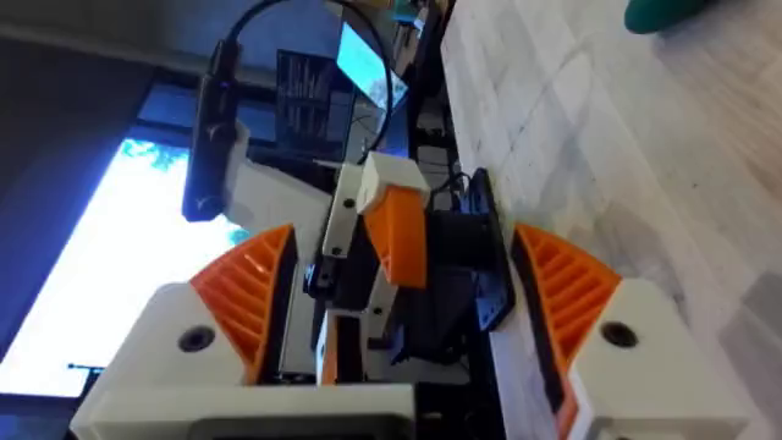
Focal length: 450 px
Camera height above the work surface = 21.4 centimeters
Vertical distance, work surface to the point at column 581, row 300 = 15.2 centimeters
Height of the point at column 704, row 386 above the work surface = 14.4 centimeters
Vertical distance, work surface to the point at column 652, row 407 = 15.5 centimeters
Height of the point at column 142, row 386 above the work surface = 23.8 centimeters
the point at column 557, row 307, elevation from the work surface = 15.7 centimeters
